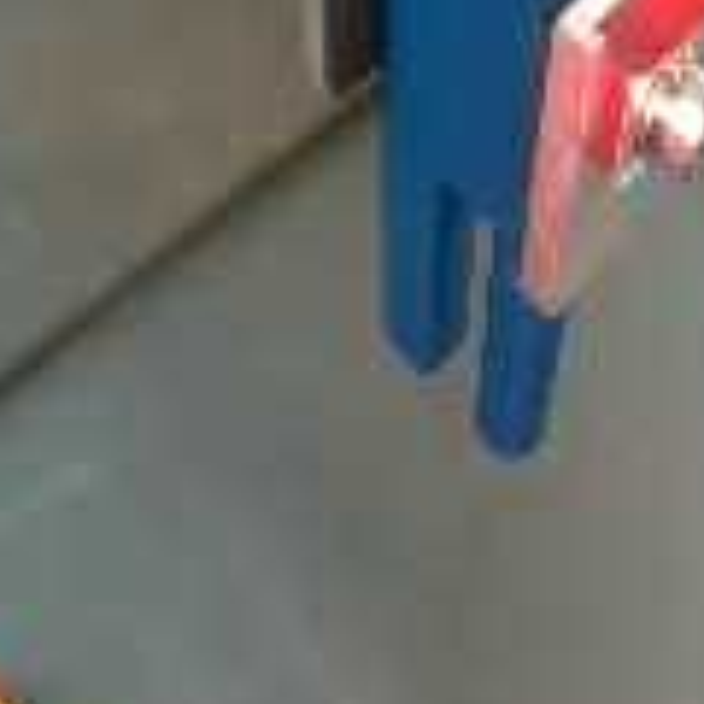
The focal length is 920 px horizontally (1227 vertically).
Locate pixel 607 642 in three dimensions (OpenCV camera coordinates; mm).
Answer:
(61, 52, 216)

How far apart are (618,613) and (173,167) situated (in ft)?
0.499

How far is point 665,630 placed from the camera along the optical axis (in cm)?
21.6

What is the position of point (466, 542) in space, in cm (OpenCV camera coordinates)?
(2.9, 3.6, 22.9)

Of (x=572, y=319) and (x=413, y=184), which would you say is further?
(x=572, y=319)

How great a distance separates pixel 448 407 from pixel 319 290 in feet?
0.156

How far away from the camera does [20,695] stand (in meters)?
0.219

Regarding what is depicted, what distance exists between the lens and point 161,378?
10.10 inches

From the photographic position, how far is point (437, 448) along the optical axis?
24.2 cm

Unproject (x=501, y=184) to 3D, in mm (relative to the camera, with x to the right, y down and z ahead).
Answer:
(23, -19, 140)

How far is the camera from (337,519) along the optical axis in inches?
9.23

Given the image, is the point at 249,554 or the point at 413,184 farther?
the point at 249,554

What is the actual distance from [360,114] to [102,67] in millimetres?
84

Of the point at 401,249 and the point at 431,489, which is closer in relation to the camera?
the point at 401,249

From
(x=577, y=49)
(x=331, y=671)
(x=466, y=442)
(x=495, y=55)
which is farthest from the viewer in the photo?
(x=466, y=442)

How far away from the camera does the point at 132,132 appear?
0.854 ft

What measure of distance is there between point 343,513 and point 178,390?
0.054 m

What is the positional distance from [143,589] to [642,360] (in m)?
0.139

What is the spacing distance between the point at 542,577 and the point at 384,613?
39 millimetres

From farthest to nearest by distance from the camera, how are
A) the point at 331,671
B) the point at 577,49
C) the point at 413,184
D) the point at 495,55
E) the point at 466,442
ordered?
the point at 466,442
the point at 331,671
the point at 413,184
the point at 495,55
the point at 577,49

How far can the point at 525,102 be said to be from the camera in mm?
128

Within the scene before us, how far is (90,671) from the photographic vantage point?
0.723 feet

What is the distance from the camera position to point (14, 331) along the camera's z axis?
250 millimetres
